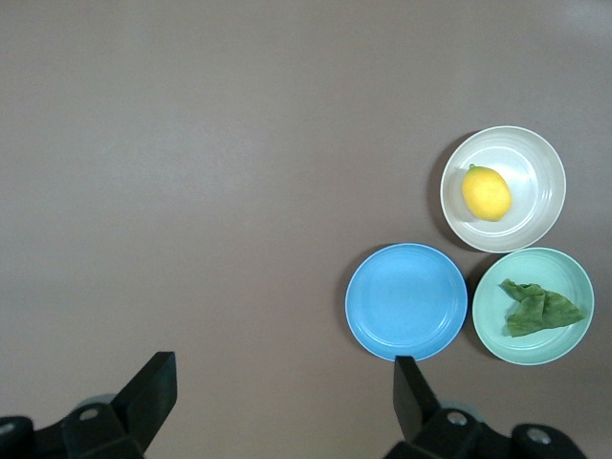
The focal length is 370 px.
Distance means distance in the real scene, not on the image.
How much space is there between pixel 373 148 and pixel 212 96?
0.878ft

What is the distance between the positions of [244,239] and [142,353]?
267 mm

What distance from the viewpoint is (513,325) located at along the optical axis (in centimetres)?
61.3

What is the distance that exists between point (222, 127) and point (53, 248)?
0.347 meters

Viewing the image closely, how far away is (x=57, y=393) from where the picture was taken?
25.20 inches

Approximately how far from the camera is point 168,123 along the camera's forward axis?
1.927 ft

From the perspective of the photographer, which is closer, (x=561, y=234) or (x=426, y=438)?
(x=426, y=438)

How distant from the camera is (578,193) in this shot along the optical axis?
23.57 inches

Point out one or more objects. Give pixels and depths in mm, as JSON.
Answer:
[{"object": "mint green plate", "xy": [566, 275], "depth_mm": 599}, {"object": "beige-cream plate", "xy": [535, 161], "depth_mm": 579}, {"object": "dark green lettuce", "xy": [537, 308], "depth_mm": 598}, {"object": "yellow lemon", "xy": [487, 191], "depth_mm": 537}, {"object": "empty blue plate", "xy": [406, 301], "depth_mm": 614}]

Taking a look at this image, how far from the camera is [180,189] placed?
0.600m

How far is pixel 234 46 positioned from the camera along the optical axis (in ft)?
1.883

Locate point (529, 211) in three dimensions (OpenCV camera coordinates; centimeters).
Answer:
(35.4, -3.5, 59.1)

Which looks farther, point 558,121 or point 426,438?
point 558,121

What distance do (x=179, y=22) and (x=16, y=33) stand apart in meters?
0.252

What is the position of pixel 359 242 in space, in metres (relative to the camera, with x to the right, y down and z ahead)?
(0.082, 0.014, 0.610)

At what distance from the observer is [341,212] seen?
1.982ft

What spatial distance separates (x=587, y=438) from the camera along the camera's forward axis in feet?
2.119
